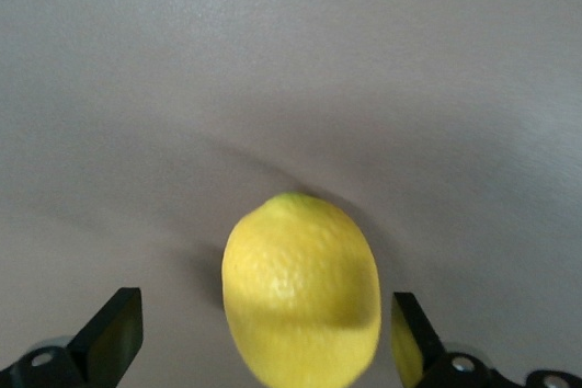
So is the small oval bright yellow lemon located at 301,291 left of the fingers, or right of them? Use a full sentence.

Horizontally, the small oval bright yellow lemon located at 301,291 is offset from the gripper to the right.

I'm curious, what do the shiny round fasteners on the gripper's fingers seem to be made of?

They seem to be made of metal.

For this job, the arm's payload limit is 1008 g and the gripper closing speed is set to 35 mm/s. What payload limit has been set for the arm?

1008 g

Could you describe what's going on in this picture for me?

A single lemon sits on a plain, smooth surface, with soft shadows around it. Two gripper fingers reach in from the lower left and lower right, one on each side of the fruit.

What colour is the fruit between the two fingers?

Bright yellow

